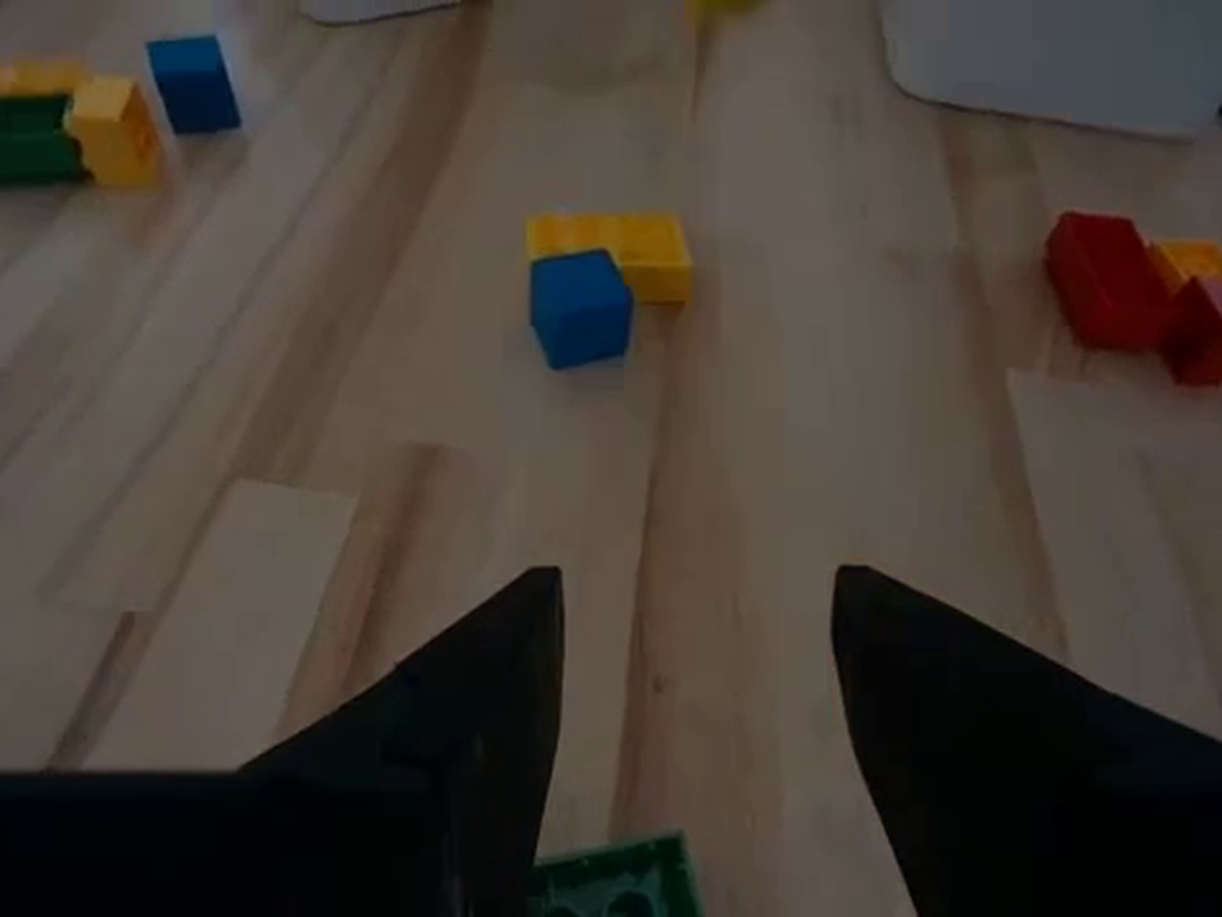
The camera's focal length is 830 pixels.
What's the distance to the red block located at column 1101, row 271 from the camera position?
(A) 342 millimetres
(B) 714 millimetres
(A) 342 millimetres

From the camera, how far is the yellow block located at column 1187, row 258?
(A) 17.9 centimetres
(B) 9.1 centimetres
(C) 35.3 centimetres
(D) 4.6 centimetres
(C) 35.3 centimetres

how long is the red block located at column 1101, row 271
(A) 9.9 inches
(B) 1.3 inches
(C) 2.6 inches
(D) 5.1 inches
(C) 2.6 inches

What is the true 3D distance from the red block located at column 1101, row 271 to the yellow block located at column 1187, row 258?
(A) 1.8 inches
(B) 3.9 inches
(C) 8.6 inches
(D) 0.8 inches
(A) 1.8 inches

